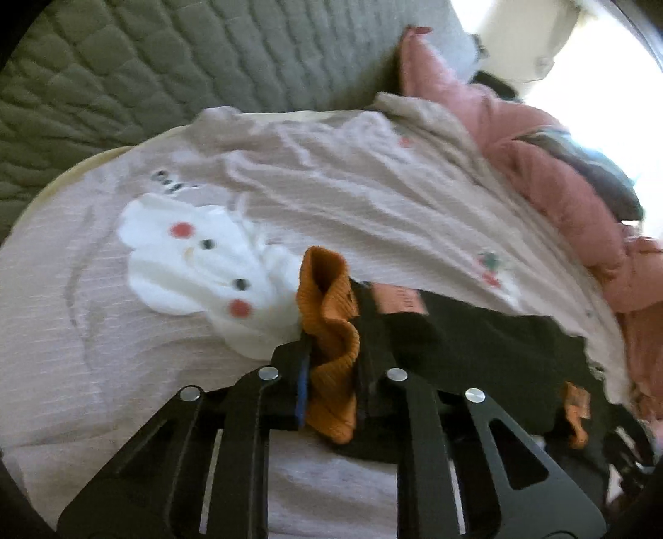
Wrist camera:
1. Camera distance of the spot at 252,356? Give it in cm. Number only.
11.4
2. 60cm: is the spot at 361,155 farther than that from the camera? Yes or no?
no
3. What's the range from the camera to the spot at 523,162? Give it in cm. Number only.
39.4
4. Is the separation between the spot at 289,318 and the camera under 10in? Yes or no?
yes
